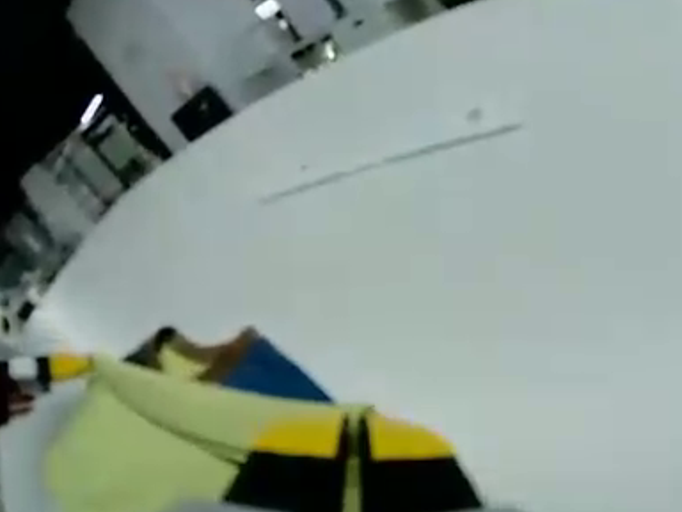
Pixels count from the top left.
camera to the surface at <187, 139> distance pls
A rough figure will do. About 2.6 meters.
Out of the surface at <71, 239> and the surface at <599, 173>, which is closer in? The surface at <599, 173>.
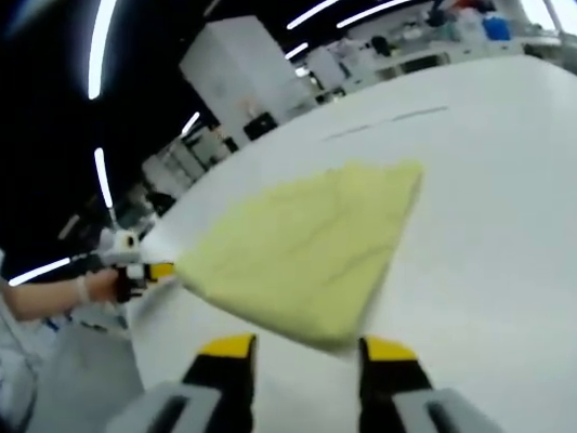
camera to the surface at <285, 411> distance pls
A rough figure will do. About 0.1 meters.
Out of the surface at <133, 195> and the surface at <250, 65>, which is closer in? The surface at <250, 65>.
